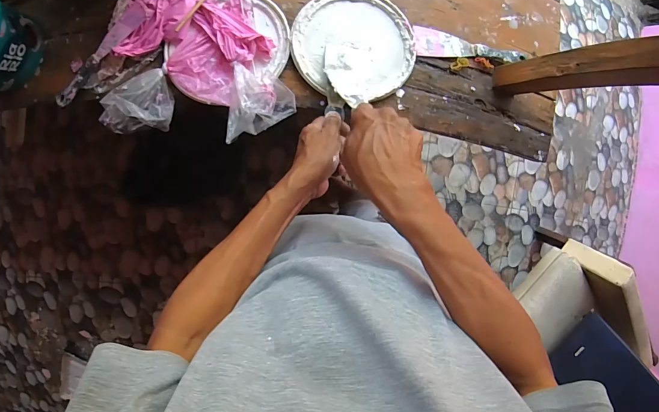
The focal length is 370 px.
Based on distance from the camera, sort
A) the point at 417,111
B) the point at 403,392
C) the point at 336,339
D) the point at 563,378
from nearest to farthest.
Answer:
the point at 403,392
the point at 336,339
the point at 417,111
the point at 563,378

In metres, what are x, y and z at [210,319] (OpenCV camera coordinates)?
(-0.112, 0.103, 0.320)

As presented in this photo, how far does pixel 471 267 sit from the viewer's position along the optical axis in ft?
0.98

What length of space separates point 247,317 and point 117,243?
3.810 ft

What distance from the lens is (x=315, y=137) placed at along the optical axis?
43.1 cm

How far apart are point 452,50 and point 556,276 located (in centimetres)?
85.4

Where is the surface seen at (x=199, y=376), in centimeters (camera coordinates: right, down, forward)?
(-9.0, 11.5, 22.4)

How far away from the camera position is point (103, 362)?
0.763 ft

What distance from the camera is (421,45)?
1.722 ft

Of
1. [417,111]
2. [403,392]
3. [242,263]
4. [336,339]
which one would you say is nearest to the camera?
[403,392]

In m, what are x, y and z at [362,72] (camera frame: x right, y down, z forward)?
(0.047, -0.196, 0.513)

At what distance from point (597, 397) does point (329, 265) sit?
254mm

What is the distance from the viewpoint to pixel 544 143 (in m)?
0.58

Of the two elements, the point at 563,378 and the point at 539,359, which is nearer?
the point at 539,359

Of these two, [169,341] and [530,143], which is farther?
[530,143]

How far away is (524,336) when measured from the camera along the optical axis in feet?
0.92

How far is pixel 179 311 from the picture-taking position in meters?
0.31

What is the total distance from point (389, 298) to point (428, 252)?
0.168ft

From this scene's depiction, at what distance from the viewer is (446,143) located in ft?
4.29

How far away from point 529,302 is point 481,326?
921 millimetres

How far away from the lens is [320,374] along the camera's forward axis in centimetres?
24.4

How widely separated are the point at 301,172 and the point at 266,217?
0.07 metres

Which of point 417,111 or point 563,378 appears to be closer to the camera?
point 417,111
